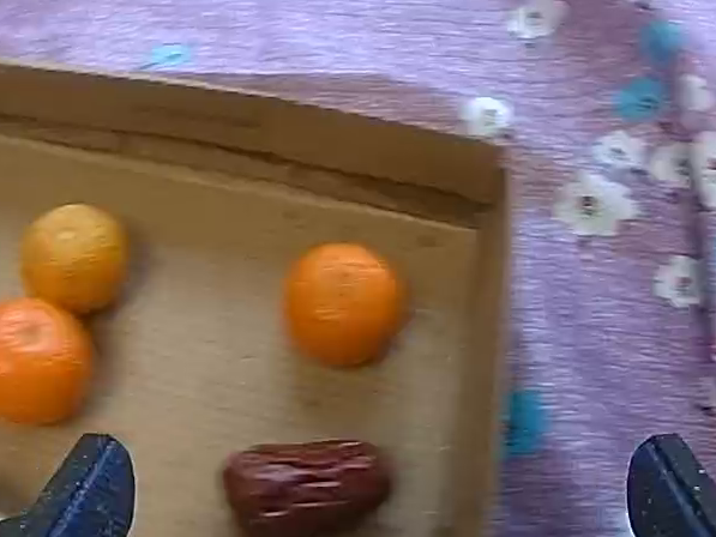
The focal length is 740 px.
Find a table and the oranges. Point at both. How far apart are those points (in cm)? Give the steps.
Table: at (625, 32), depth ≈ 26.4 cm
Oranges: at (342, 302), depth ≈ 20.1 cm
Gap in the image plane ≈ 14.2 cm
Depth gap = 26.4 - 20.1 = 6.3 cm
Straight-line distance = sqrt(gap in the image plane^2 + depth gap^2) = sqrt(14.2^2 + 6.3^2) = 15.5 cm
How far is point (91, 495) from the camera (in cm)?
9.7
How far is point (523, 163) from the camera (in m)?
0.260
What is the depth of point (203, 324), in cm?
21.9
